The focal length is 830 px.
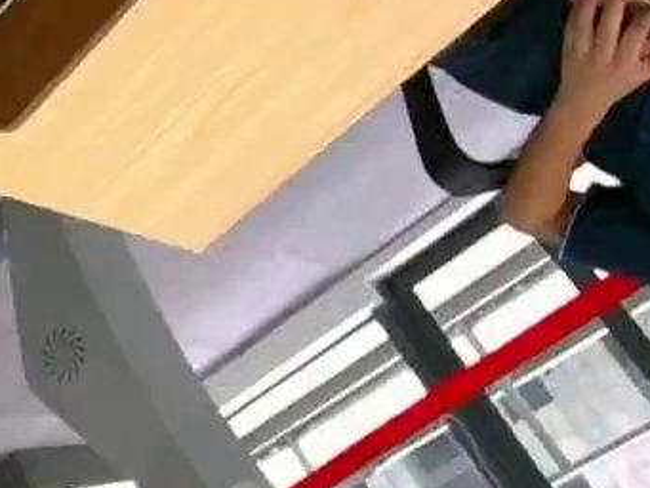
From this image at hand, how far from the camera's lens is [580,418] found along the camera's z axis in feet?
10.664

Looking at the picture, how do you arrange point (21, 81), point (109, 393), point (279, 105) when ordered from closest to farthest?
point (21, 81), point (279, 105), point (109, 393)

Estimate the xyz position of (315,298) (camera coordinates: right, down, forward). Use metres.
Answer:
(-0.044, 0.198, 3.047)

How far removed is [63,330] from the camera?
1271 millimetres

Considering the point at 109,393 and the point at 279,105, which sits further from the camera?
the point at 109,393

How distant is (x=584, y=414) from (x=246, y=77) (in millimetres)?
2997

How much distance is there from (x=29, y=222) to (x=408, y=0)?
3.152ft

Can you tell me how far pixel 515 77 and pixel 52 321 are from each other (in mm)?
764

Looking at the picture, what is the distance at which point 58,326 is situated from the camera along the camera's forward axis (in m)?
1.276

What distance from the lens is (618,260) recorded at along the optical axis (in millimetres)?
1002

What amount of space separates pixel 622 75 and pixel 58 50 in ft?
2.477

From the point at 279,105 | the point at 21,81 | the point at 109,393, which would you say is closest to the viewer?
the point at 21,81

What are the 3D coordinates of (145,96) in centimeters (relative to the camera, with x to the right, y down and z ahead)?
(-10.1, -8.3, 46.4)

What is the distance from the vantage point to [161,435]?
46.47 inches

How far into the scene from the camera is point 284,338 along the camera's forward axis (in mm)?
3047

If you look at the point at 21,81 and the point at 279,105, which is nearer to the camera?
the point at 21,81

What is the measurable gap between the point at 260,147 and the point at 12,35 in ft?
1.220

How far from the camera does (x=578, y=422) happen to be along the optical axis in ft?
10.651

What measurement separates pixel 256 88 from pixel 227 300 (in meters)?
2.143

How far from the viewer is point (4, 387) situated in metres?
2.477

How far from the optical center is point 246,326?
2.924m

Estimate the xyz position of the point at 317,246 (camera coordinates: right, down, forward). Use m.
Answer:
(-0.034, 0.012, 2.663)
